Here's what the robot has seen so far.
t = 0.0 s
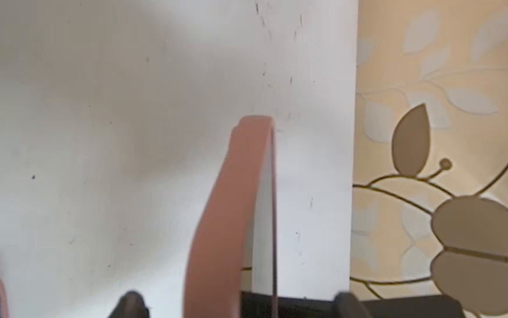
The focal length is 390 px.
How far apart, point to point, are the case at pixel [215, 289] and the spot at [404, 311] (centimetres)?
12.1
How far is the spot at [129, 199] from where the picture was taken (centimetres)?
22.1
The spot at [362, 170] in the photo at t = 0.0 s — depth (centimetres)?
67.4
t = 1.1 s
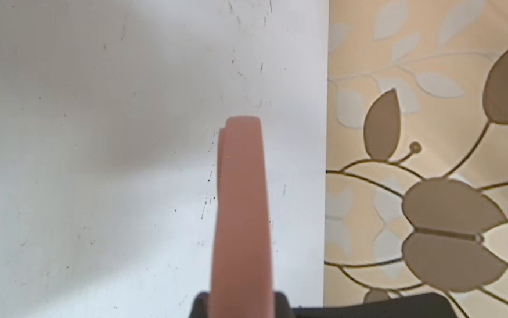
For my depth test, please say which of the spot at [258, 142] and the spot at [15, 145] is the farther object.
spot at [15, 145]
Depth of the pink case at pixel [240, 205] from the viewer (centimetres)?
8.0
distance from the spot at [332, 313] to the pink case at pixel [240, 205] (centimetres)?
10.4
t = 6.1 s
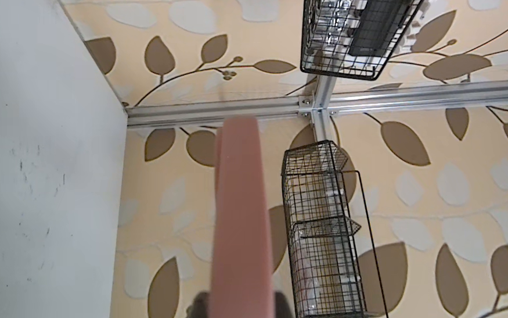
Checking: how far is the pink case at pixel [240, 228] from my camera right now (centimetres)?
7.9
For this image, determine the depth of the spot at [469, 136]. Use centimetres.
84.6
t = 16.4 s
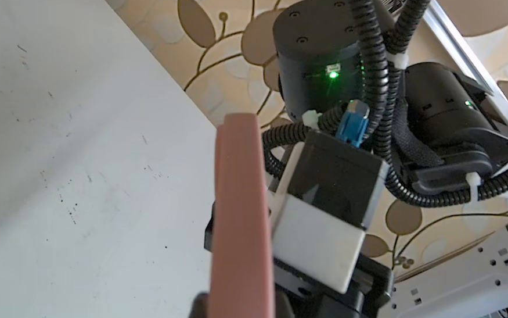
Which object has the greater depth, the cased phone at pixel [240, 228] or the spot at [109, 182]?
spot at [109, 182]
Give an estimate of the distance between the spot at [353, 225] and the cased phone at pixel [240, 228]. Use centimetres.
7.0
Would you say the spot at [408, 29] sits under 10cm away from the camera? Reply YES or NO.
NO
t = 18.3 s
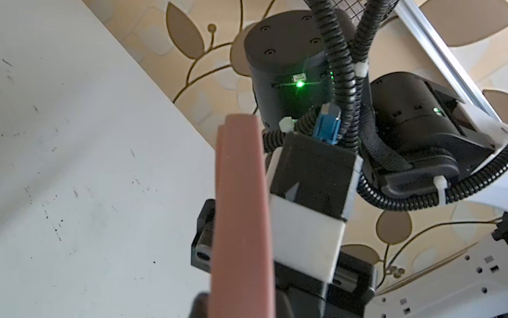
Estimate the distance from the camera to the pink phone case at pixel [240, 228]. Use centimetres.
7.8
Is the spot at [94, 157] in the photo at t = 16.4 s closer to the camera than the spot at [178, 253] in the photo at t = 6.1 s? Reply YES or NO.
YES
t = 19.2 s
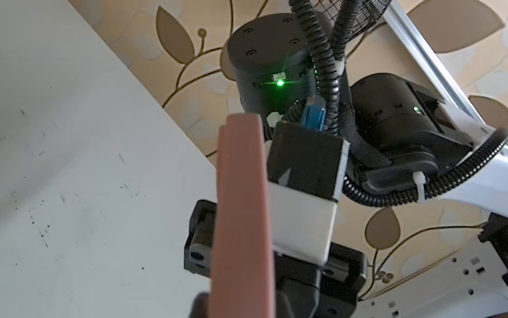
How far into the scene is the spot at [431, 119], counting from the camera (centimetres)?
29.0
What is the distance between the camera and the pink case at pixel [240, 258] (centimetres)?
7.6
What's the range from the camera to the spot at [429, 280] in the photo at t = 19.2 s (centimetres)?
47.1
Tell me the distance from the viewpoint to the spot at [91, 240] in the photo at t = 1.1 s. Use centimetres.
21.2
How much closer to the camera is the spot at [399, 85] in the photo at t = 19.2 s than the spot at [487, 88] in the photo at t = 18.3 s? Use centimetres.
35.8
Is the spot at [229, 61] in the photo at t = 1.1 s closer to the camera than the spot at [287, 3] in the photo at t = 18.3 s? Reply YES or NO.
YES
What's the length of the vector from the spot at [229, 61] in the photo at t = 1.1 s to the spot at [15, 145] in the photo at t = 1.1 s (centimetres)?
19.6
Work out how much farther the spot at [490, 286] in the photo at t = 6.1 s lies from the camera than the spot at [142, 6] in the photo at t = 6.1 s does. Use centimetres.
18.7
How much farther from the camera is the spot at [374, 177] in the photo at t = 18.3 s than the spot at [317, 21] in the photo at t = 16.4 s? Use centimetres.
4.2
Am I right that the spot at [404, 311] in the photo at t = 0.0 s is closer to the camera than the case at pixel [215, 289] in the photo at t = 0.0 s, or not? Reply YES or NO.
NO
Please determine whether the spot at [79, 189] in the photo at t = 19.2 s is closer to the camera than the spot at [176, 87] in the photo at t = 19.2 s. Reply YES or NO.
YES
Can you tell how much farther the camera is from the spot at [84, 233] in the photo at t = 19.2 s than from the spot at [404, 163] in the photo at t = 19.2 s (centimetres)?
19.3
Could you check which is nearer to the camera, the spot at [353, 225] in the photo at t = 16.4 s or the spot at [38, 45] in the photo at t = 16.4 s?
spot at [353, 225] in the photo at t = 16.4 s
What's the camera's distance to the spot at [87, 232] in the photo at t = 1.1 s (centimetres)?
21.0
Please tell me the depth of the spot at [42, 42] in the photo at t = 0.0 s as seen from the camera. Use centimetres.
16.5
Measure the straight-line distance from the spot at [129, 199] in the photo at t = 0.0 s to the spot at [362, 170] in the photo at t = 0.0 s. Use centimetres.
51.9
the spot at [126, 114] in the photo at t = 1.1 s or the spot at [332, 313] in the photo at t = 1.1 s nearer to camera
spot at [332, 313] in the photo at t = 1.1 s
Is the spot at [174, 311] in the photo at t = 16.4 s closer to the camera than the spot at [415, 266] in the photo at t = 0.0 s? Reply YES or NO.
YES
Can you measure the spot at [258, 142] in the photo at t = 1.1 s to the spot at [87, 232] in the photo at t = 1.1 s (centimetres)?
14.9
